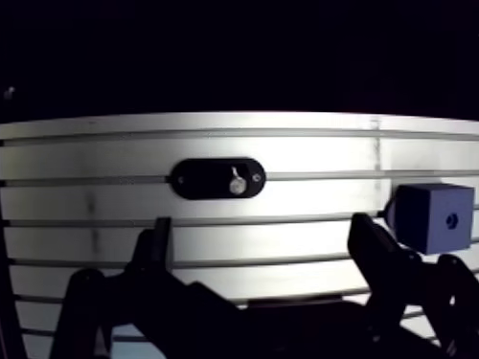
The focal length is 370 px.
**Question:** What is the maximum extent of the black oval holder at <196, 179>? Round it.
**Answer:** 0.11m.

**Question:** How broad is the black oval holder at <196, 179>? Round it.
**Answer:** About 0.04m.

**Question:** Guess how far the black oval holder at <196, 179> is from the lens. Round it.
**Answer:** Roughly 0.40m.

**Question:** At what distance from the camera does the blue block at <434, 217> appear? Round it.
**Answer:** Looks like 0.35m.

